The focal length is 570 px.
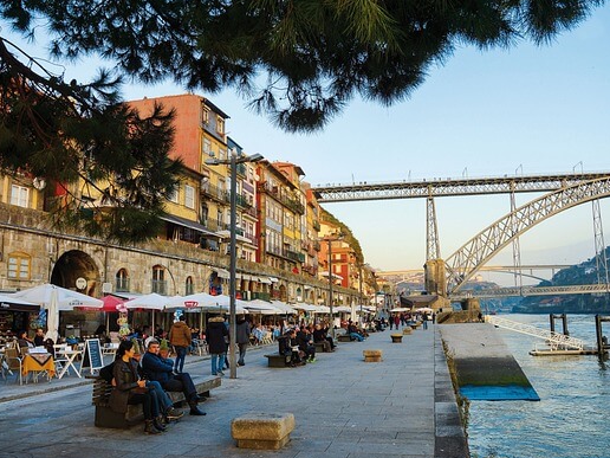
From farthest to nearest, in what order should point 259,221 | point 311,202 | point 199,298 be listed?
point 311,202 → point 259,221 → point 199,298

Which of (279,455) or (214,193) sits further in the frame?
(214,193)

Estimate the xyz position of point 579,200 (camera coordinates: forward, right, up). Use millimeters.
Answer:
(74153, 35877, 3697)

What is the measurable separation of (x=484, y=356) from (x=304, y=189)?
48794 millimetres

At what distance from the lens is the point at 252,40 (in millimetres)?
4593

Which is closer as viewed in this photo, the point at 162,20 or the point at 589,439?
the point at 162,20

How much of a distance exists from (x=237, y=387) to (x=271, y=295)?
36.5m

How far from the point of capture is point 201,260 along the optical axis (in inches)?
1382

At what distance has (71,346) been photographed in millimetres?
17013

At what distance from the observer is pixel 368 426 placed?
24.6ft

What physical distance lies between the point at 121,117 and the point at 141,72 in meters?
1.22

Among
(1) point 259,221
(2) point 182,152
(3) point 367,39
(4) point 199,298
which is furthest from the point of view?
(1) point 259,221

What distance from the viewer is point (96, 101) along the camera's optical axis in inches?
261

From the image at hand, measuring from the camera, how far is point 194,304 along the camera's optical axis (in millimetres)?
21265

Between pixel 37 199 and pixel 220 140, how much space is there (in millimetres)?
19721

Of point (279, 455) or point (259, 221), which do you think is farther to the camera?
point (259, 221)

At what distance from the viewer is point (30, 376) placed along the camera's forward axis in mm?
13789

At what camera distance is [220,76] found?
23.3 ft

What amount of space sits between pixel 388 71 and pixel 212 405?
6.40 meters

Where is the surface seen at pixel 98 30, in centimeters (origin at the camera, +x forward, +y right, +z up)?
(728, -261, 251)

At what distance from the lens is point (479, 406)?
17.7 m

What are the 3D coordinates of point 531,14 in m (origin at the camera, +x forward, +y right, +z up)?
(4.60, 1.83, 1.73)

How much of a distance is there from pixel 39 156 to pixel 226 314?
84.2 feet
